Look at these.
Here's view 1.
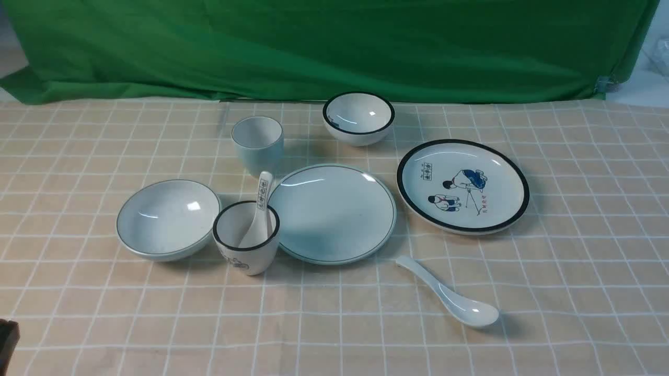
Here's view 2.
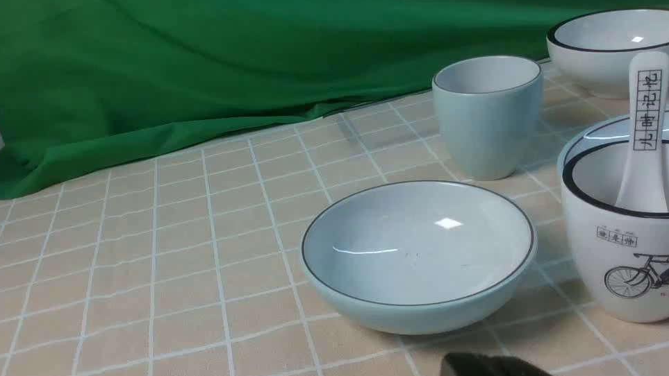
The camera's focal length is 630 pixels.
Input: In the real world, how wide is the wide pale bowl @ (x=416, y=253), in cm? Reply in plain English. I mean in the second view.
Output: Width-wise, the wide pale bowl @ (x=416, y=253) comes in at 12.0 cm.
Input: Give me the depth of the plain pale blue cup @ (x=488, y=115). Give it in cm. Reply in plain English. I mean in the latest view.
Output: The picture puts the plain pale blue cup @ (x=488, y=115) at a depth of 42.6 cm.
